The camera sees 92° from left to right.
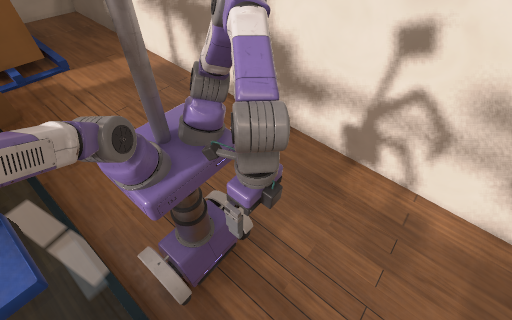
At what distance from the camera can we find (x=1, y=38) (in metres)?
2.499

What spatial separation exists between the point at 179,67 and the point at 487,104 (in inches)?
114.67

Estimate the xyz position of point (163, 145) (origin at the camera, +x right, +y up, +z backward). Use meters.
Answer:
(-0.301, 0.047, -0.809)

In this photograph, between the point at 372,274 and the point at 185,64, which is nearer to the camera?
the point at 372,274

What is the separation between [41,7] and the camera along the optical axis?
12.410 feet

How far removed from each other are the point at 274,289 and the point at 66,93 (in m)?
2.803

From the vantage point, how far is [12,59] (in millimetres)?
2640

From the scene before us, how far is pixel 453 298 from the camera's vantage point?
1.452 metres

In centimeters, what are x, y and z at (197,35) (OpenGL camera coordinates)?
(-59.7, 127.2, -254.1)

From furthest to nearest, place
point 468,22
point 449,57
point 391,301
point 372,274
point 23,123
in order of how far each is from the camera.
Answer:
point 23,123 > point 372,274 > point 391,301 > point 449,57 > point 468,22

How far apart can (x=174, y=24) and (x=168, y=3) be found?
195 mm

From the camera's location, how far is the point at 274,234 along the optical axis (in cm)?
166.8

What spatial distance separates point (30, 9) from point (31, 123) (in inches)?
106.44

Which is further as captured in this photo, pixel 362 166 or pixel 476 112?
pixel 362 166

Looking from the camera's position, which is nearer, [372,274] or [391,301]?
[391,301]

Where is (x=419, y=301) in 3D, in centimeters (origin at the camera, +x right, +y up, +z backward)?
(94.2, -81.5, -143.4)

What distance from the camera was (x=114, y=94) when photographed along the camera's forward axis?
263.6cm

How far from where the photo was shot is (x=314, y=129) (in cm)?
224.3

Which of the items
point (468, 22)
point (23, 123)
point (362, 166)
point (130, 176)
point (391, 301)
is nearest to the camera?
point (130, 176)

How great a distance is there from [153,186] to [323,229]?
1319mm

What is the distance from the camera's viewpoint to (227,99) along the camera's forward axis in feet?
8.743

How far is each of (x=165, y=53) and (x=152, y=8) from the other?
19.46 inches

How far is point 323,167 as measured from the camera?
208.2 centimetres
